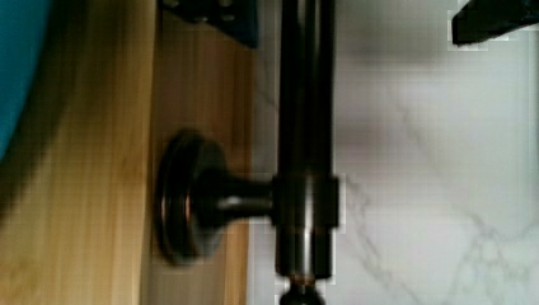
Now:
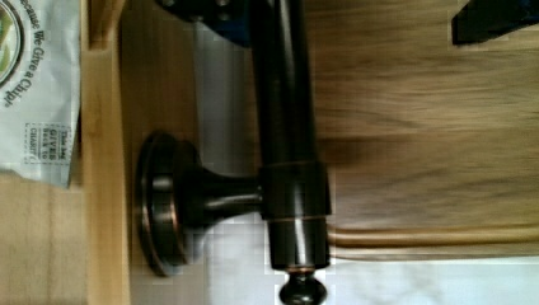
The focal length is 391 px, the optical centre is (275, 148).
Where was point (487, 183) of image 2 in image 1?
out of view
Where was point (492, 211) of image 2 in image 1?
out of view
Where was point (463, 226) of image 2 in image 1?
out of view
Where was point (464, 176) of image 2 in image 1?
out of view
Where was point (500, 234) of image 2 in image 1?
out of view
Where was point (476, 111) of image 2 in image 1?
out of view
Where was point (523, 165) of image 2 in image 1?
out of view
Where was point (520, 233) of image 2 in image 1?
out of view
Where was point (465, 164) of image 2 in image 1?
out of view
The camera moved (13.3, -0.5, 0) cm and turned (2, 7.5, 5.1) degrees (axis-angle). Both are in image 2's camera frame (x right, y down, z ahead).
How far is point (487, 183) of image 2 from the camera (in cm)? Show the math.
Match in image 1: out of view, so can't triangulate
Depth ≈ 20.2 cm
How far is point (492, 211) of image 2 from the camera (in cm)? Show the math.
Match in image 1: out of view, so can't triangulate
Depth ≈ 20.1 cm
